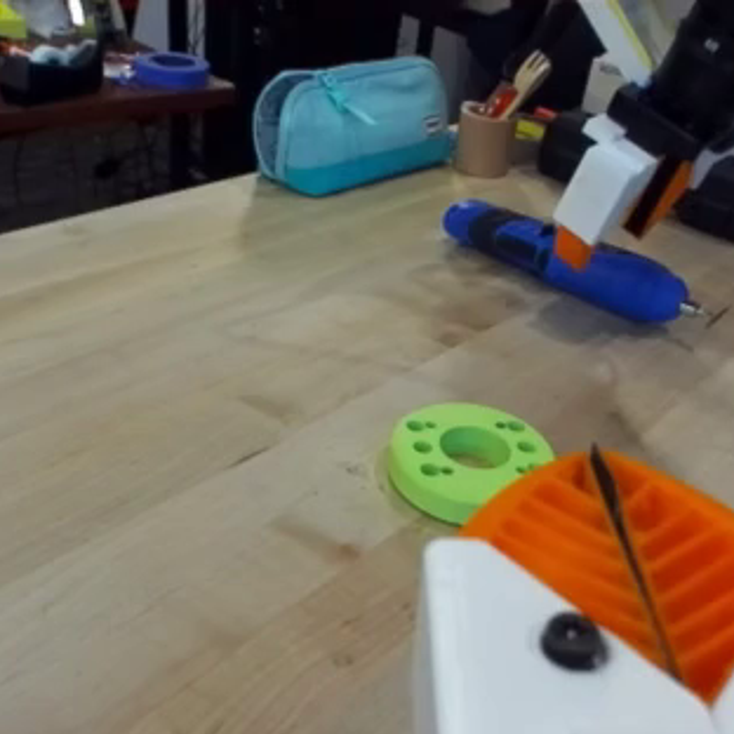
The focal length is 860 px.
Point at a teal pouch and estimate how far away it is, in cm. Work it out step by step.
Position in the image: (344, 118)
Edge pixels: (339, 67), (362, 184)
Size in pixels = sqrt((362 - 339)**2 + (184 - 67)**2) = 119 px
True size ~ 9.9 cm
Distance = focal length * true size / size in pixels = 860 * 9.9 / 119 = 71.5 cm
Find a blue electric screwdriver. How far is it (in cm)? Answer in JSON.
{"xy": [624, 285], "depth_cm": 60.7}
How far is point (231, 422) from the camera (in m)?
0.463
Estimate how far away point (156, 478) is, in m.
0.419
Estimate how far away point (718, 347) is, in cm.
60.2
